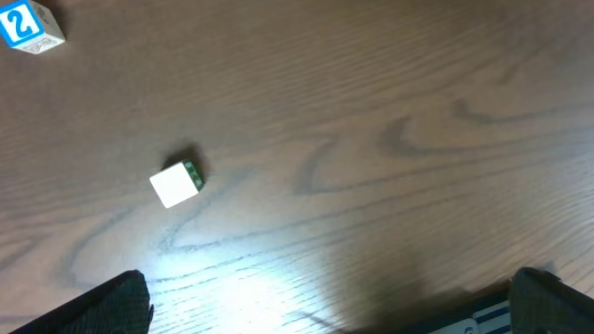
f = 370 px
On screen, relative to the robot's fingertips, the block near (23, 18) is higher.
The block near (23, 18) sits 33.3 cm from the gripper's fingertips.
